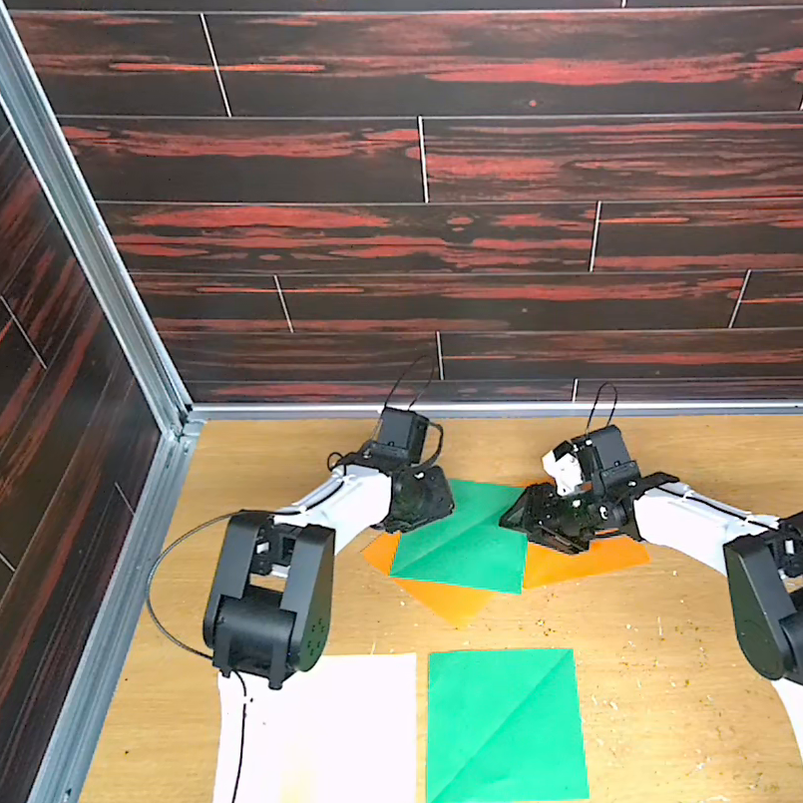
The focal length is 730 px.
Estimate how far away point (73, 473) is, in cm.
97.4
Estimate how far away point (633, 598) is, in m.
1.009
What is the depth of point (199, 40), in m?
0.809
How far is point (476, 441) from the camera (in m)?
1.191
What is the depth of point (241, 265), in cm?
104.0
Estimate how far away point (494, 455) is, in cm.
117.8
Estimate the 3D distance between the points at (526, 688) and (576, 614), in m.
0.128
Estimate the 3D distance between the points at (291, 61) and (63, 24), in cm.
24.4
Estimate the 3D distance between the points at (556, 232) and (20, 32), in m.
0.655
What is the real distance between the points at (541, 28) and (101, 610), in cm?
94.8
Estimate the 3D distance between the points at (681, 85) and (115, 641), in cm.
100.8
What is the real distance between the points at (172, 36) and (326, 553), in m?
0.617
